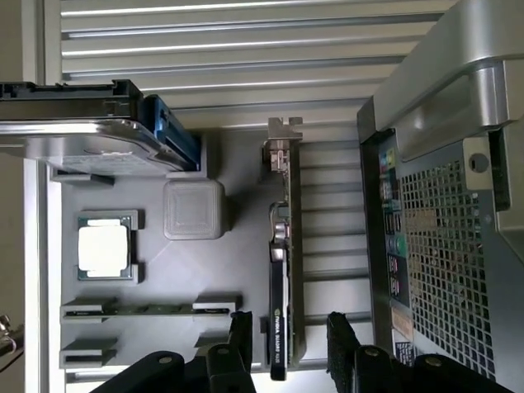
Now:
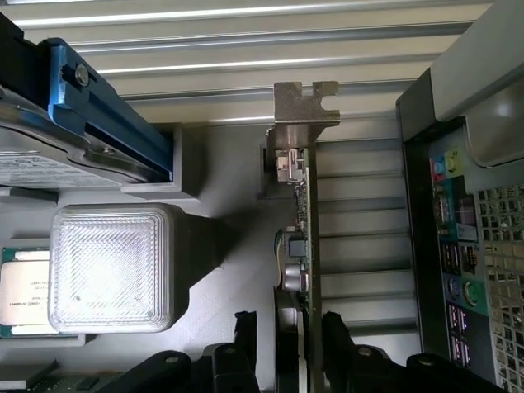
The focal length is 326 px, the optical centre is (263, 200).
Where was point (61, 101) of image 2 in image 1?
[161, 129]
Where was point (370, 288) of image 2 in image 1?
[338, 247]
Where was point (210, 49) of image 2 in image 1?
[223, 73]
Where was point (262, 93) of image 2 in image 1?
[259, 106]
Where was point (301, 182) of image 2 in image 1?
[285, 171]
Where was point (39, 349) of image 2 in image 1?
[103, 289]
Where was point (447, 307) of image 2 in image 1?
[388, 257]
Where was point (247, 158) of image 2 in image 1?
[250, 154]
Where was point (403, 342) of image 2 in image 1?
[359, 285]
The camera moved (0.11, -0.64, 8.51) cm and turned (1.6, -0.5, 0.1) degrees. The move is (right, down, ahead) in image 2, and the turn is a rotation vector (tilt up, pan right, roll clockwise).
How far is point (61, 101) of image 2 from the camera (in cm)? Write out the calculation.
Same point in image 1: (161, 129)
Lens distortion: small
Without the rotation = (161, 129) rotated by (-1.6, 0.5, -0.1) degrees = (165, 139)
Shift in x = 165 − 61 = 104 px
Pixels from centre = 165 − 263 = -98 px
Depth = (focal length × move right − pixels from centre × move ahead) / shift = (326 × 0.11 − (-98) × 8.51) / 104 = (35.86 − (-833.98)) / 104 = 869.84 / 104 = 8.4 cm
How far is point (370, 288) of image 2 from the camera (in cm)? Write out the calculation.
Same point in image 1: (338, 247)
Lens distortion: small
Without the rotation = (338, 247) rotated by (-1.6, 0.5, -0.1) degrees = (341, 256)
Shift in y = 256 − 288 = -32 px
Pixels from centre = 256 − 200 = 56 px
Depth = (focal length × move down − pixels from centre × move ahead) / shift = (326 × (-0.64) − 56 × 8.51) / (-32) = (-208.64 − 476.56) / (-32) = -685.2 / (-32) = 21.4 cm
